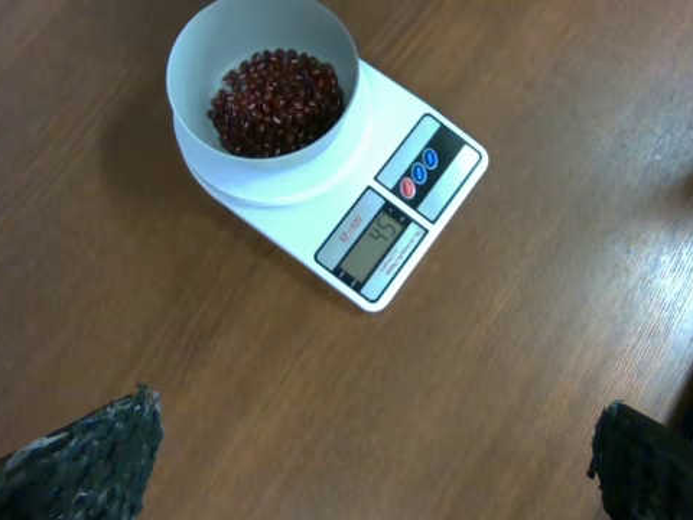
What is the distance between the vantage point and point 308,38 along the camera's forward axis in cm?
33.4

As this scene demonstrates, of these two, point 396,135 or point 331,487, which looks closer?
point 331,487

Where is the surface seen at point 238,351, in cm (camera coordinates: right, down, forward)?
(-7.8, 6.7, 34.9)

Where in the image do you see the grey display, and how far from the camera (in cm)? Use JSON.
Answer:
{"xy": [387, 241], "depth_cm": 34.1}

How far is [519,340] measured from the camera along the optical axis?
0.338 m

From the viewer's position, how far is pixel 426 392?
334 mm

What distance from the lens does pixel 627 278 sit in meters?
0.342

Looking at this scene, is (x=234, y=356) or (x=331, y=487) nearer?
(x=331, y=487)

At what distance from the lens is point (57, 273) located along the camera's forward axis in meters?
0.370

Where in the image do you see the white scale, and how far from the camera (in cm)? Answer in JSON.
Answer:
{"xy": [430, 202], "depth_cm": 34.6}

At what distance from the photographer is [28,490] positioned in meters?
0.065

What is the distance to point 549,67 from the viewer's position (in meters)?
0.381

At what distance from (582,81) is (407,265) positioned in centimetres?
22.0

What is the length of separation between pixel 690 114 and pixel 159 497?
504 mm

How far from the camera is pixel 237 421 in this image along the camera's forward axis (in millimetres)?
339

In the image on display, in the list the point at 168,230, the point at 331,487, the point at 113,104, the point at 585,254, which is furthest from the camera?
the point at 113,104

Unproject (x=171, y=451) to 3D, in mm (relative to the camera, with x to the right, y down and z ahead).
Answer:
(-122, 134, 338)

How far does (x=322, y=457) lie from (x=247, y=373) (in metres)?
0.080

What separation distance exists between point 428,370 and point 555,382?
0.093 metres
